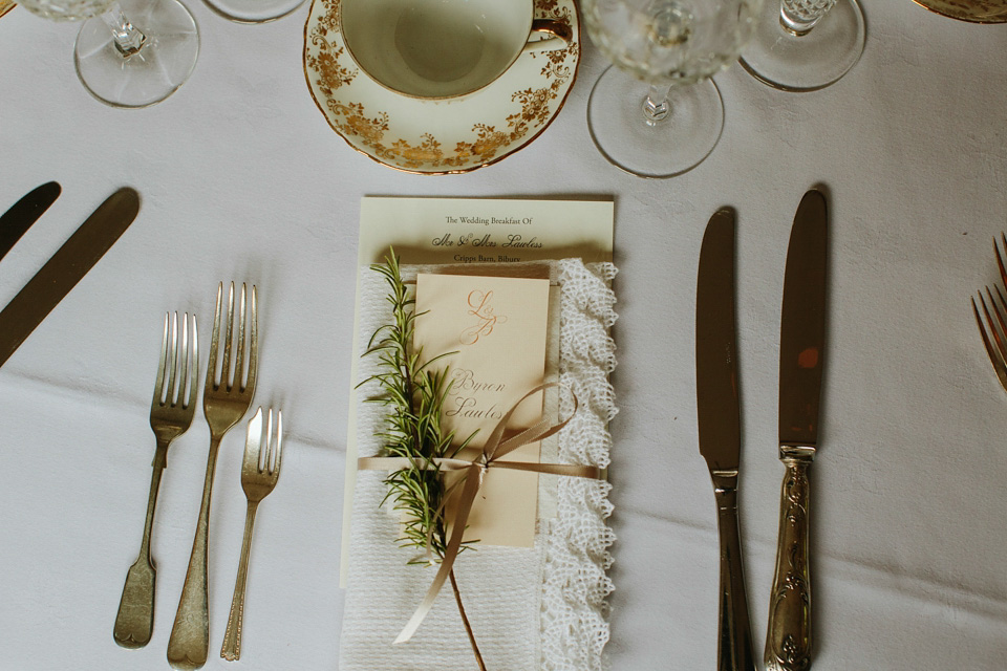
length (the ribbon tail at (448, 555)): 0.09 m
the silver fork at (166, 429) longest visible dimension: 0.18 m
est. length of the name card with calligraphy at (489, 383): 0.14 m
